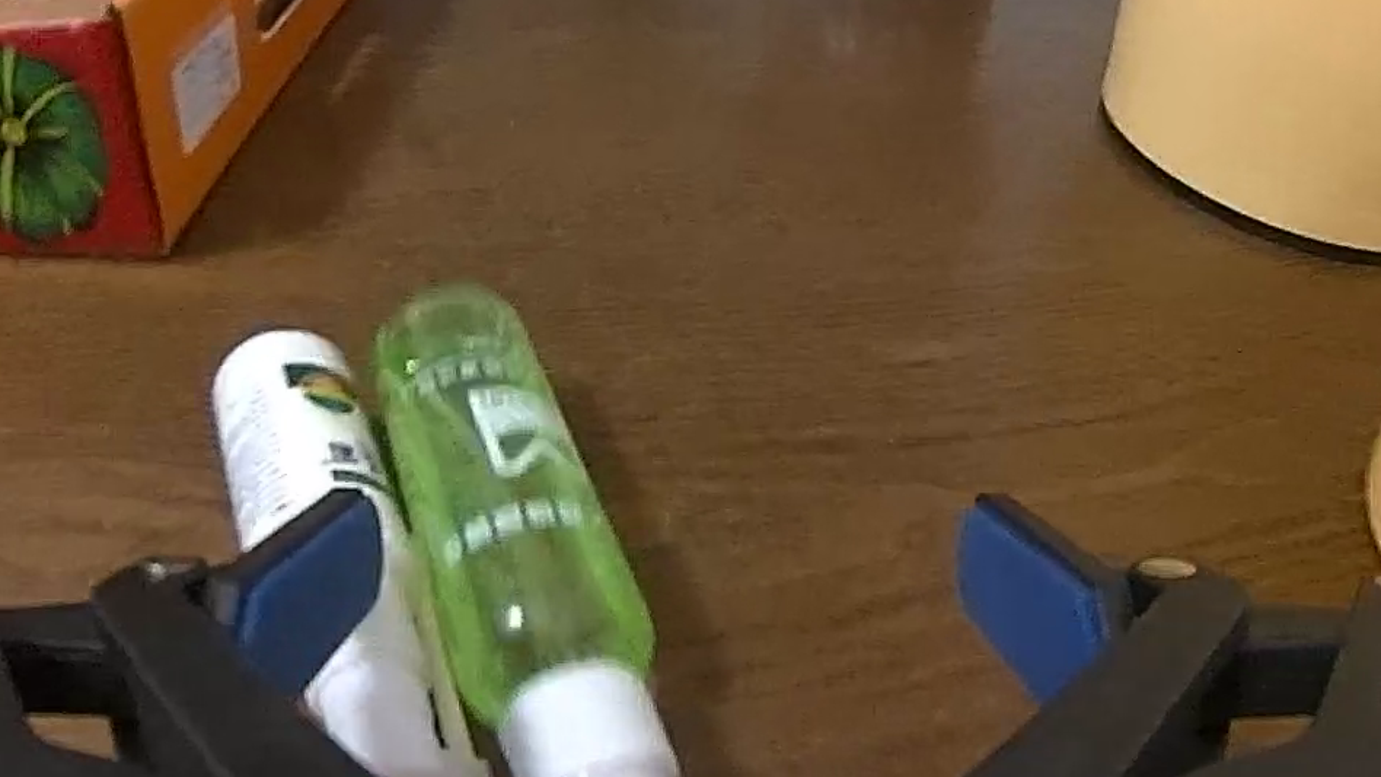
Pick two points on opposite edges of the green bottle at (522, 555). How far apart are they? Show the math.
True size ≈ 2.9 cm
Edges: (431, 581), (611, 531)
Size in the image = √((611 - 431)² + (581 - 531)²) = 187 px
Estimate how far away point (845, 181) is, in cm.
31.2
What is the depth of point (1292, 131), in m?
0.277
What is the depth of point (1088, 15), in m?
0.437
